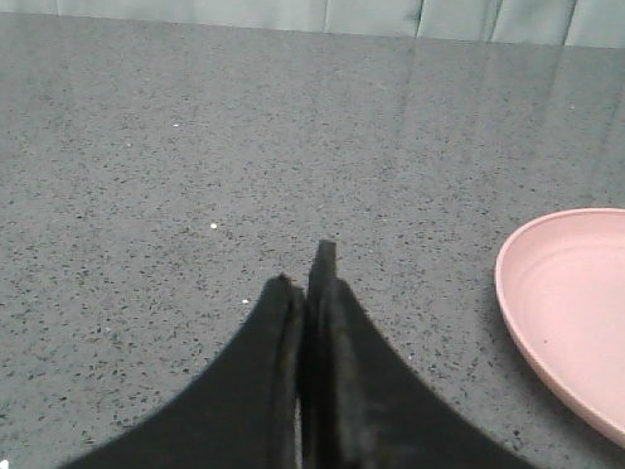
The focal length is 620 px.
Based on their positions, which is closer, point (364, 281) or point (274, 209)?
point (364, 281)

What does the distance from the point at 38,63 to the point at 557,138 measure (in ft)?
1.632

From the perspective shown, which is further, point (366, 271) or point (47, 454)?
point (366, 271)

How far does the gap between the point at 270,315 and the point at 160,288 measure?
10.03 inches

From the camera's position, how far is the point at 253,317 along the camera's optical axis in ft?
0.344

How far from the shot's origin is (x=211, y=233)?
1.286 ft

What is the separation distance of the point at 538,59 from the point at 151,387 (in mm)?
613

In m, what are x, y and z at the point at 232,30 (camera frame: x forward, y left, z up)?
(0.729, 0.097, 0.245)

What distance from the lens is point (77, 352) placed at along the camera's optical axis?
306 millimetres

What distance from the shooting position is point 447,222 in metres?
0.421

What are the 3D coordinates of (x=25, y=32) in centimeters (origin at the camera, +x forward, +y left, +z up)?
(67.4, 31.8, 22.4)

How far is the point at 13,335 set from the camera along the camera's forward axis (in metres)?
0.311

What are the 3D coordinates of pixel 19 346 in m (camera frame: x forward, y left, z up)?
(0.306, 0.141, -0.053)

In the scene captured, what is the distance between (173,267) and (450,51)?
0.498 meters

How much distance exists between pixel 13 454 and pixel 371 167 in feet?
1.009

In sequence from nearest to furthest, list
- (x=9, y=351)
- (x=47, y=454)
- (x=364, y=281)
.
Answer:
(x=47, y=454), (x=9, y=351), (x=364, y=281)

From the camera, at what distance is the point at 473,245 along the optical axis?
0.401 meters

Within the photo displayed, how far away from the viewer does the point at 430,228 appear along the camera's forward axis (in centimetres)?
41.3

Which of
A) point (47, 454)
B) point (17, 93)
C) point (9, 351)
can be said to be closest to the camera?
point (47, 454)

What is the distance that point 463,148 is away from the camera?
517 millimetres

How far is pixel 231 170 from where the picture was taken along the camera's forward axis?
18.06 inches

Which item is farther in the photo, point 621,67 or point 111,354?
point 621,67

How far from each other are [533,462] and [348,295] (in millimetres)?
203
